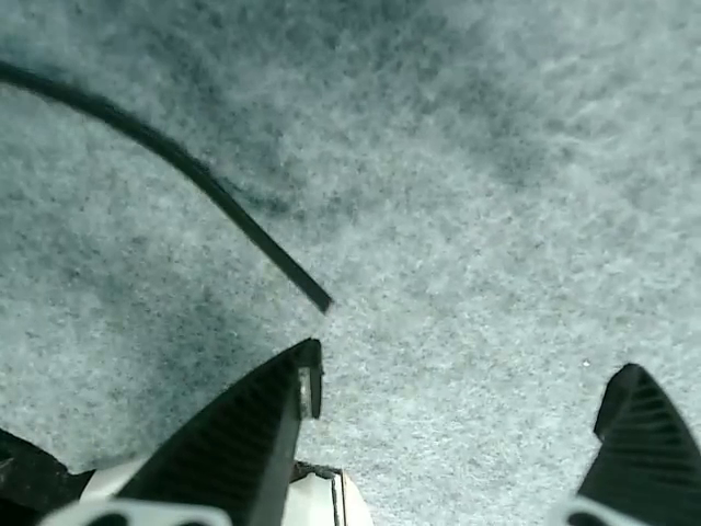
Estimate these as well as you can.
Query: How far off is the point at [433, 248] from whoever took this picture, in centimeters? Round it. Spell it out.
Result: Fifteen centimetres
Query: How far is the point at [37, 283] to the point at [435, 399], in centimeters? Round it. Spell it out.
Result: Fourteen centimetres
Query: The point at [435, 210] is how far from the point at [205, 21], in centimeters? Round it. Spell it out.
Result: Eight centimetres
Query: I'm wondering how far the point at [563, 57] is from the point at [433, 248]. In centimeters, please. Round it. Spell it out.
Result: Six centimetres
